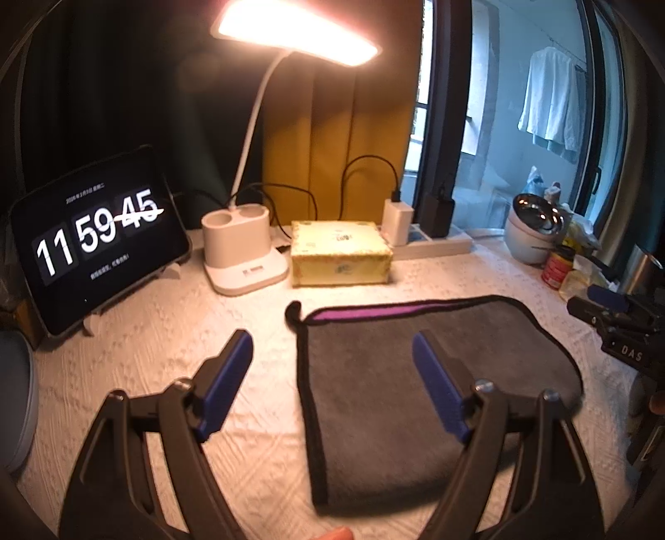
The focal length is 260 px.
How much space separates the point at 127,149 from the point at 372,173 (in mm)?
390

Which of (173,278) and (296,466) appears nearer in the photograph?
(296,466)

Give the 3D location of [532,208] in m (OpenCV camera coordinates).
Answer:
(0.396, -0.118, 0.374)

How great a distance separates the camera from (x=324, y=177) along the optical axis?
0.377 m

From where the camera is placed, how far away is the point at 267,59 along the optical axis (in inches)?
10.05

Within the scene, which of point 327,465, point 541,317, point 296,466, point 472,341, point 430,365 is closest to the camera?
point 430,365

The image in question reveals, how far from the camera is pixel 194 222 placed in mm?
371

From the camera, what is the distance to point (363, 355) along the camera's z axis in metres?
0.221

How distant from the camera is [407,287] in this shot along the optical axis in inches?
12.71

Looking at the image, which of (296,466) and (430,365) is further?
(296,466)

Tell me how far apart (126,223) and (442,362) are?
360mm

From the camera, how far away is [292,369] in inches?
8.30

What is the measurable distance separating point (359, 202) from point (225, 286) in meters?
0.251

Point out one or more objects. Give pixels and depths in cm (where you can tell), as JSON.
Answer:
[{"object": "yellow box", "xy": [338, 257], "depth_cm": 29.1}, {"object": "lit desk lamp", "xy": [245, 257], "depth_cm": 31.9}, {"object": "dark grey towel", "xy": [399, 365], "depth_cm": 21.1}, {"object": "tablet clock", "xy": [95, 241]}]

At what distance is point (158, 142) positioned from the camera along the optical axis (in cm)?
27.2

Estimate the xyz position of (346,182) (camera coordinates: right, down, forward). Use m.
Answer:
(0.025, -0.139, 0.392)

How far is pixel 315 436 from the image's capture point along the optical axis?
0.134m

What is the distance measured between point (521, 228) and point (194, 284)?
525mm
